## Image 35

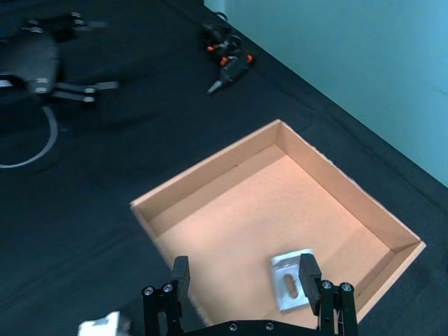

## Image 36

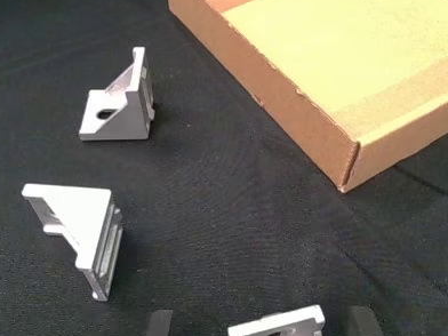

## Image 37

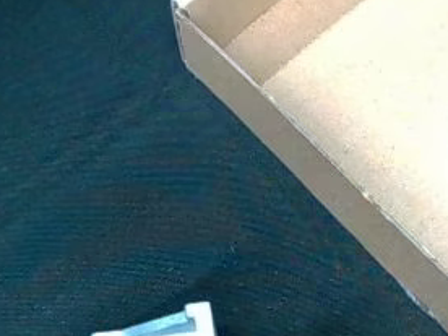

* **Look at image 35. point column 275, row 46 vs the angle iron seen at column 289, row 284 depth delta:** 59.8 cm
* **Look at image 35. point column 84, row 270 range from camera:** 26.5 cm
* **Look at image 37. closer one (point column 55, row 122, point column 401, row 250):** point column 401, row 250
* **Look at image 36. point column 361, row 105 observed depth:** 27.9 cm
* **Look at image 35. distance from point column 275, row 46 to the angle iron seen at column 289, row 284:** 78.3 cm
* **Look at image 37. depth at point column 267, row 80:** 23.7 cm
